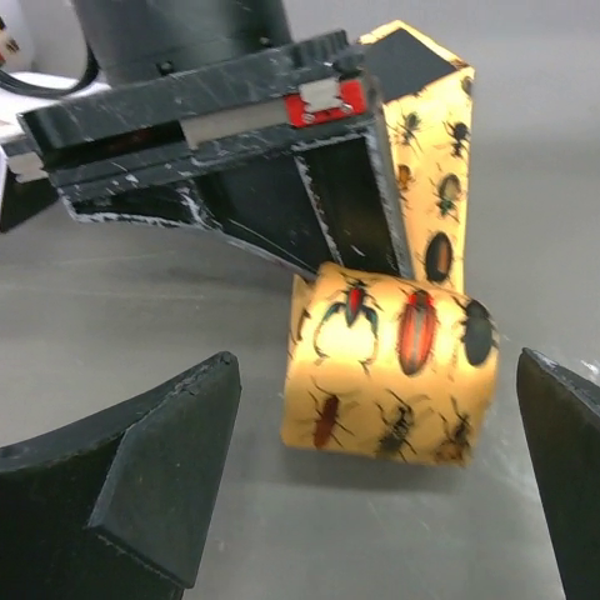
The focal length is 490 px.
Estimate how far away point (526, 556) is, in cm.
15.8
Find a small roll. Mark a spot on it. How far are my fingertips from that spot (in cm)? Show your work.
Where the fingertips would meet: pixel (375, 363), depth ≈ 14.9 cm
Small roll: pixel (395, 356), depth ≈ 13.7 cm
Forward = object depth − fingertip depth = 13.7 − 14.9 = -1.2 cm
Right of the fingertips ≈ 0.5 cm
Down from the fingertips ≈ -0.3 cm
Straight-line distance = √(forward² + right² + down²) = √((-1.2)² + 0.5² + (-0.3)²) = 1.3 cm
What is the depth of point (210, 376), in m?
0.13
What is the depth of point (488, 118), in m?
0.24
